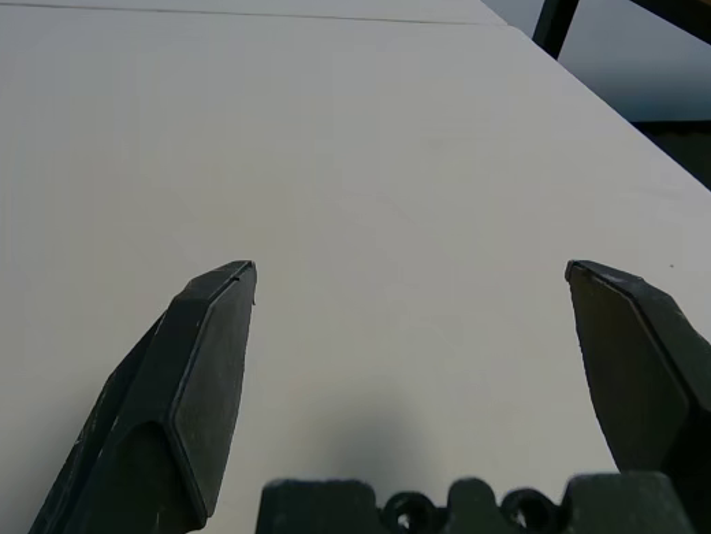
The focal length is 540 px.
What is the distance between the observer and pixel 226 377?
0.333ft

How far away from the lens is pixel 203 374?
0.292 ft

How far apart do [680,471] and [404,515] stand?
0.050m

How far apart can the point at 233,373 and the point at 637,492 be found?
7.2 centimetres

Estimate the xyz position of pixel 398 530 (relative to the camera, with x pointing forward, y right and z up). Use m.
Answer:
(0.059, 0.005, -0.029)

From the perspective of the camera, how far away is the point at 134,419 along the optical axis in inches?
2.88

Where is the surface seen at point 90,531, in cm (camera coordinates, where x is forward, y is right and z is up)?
(6.3, -3.0, -3.0)

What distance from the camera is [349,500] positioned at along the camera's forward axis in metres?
0.061

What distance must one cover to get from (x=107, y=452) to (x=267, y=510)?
2.3cm

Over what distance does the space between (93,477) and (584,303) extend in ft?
0.319

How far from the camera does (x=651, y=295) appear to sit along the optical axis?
0.099 meters

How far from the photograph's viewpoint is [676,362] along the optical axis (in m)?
0.084

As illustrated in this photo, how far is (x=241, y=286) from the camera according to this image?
0.366ft

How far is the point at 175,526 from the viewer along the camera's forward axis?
83mm

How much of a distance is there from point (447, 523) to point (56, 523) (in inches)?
1.74

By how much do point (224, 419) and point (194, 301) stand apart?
0.074 feet

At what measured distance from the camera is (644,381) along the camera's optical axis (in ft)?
0.298

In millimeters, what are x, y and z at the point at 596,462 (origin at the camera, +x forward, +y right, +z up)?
(168, 75, -61)
